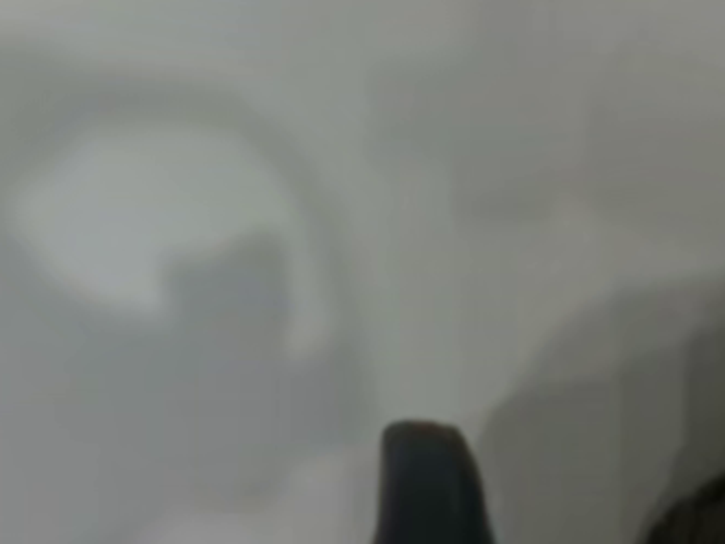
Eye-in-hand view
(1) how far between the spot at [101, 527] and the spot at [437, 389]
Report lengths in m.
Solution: ~0.087m
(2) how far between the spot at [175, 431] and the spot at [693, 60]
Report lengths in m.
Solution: ~0.162m
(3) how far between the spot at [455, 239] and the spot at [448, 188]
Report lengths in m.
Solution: ~0.013m
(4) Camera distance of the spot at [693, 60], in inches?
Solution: ~13.8in
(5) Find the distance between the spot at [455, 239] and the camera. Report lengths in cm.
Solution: ~33.2cm
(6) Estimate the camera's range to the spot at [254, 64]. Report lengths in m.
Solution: ~0.317m
